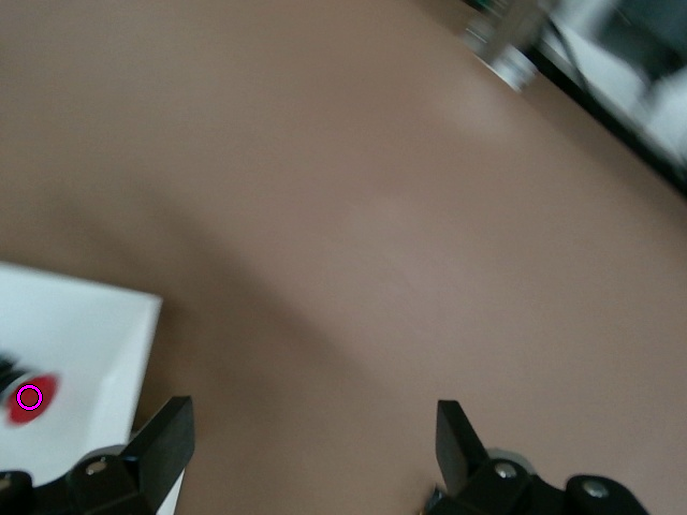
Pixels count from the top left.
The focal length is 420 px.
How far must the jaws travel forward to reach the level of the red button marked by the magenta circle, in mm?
252

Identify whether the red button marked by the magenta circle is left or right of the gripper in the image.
left

